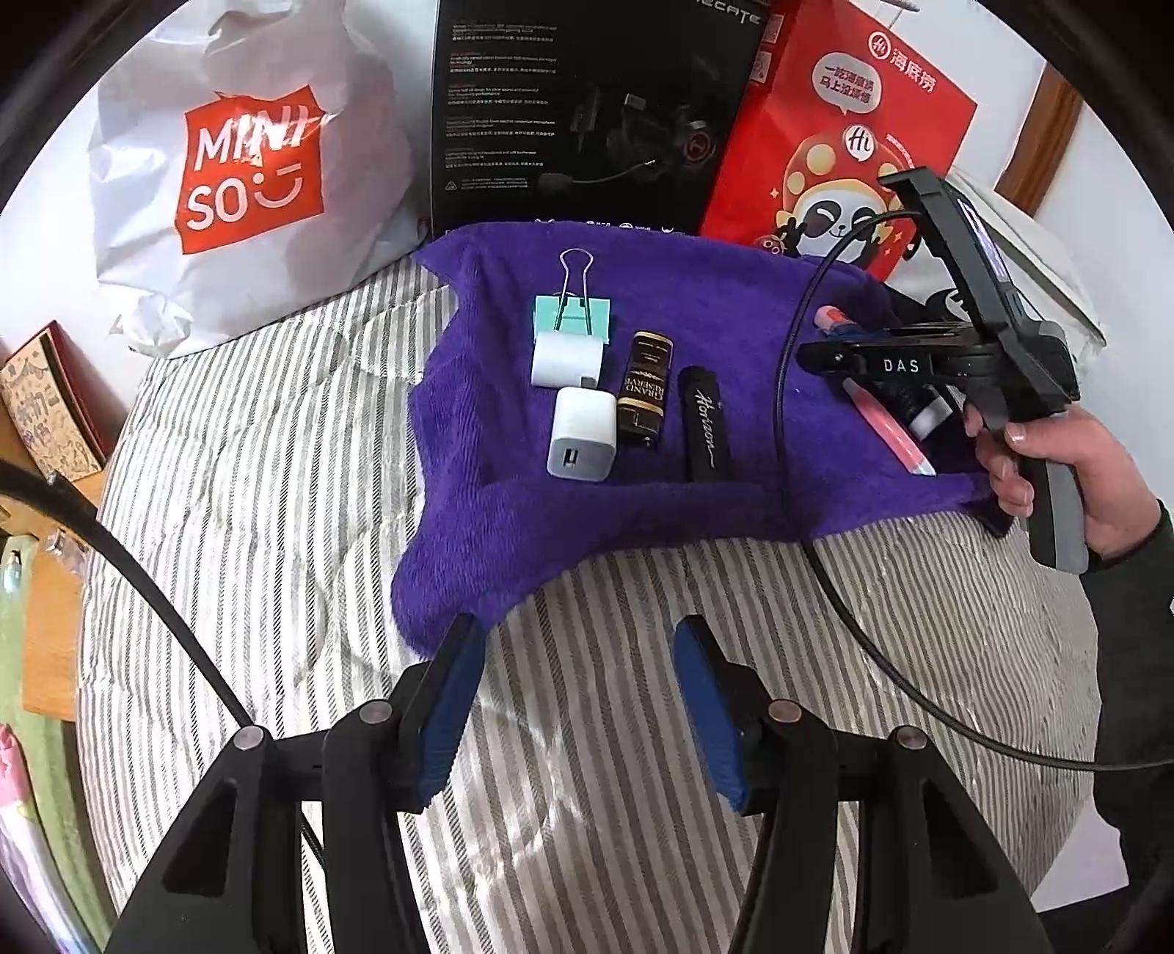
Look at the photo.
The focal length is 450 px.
Comparing the purple towel with the brown tube, the object at greater depth is the purple towel.
In camera coordinates, the black bar has a depth of 0.207 metres.
The brown tube has a width of 0.023 metres.
